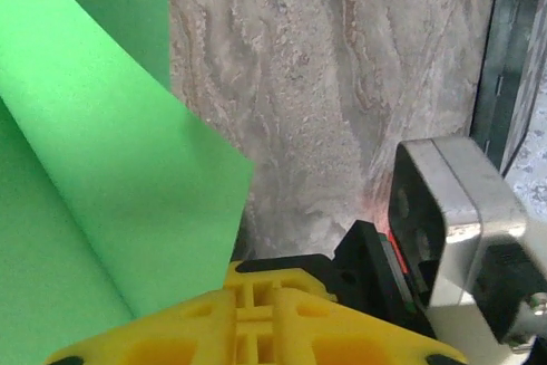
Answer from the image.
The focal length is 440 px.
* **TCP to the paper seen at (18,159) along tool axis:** 1.1 in
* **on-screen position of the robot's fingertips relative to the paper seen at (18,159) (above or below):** Below
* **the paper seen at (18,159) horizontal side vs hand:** Left
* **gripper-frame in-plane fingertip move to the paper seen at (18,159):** Left: 2.3 in; up: 0.9 in
